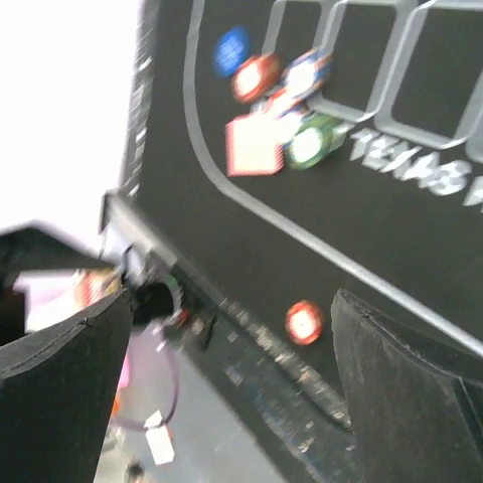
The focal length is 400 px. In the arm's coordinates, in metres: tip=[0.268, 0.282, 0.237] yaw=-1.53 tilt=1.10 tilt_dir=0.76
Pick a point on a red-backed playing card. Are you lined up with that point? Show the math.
Red-backed playing card: at (255, 151)
Spot straight below the gripper: (474, 249)
Gap right in the picture ≈ -0.233 m
Gap up in the picture ≈ 0.088 m
Picture right, in the arm's axes = (cos(yaw), sin(yaw)) = (cos(-1.53), sin(-1.53)) = (0.041, -0.999)
Picture up, in the arm's axes = (-sin(yaw), cos(yaw)) = (0.999, 0.041)
Move = gap right × picture right + gap up × picture up = -0.233 × (0.041, -0.999) + 0.088 × (0.999, 0.041) = (0.078, 0.236) m
Goal = tip + move = (0.268, 0.282) + (0.078, 0.236) = (0.346, 0.518) m
Length of the move = √(0.078² + 0.236²) = 0.249 m
Lined up (within 0.02 m)? 0.249 ≥ 0.02, so no
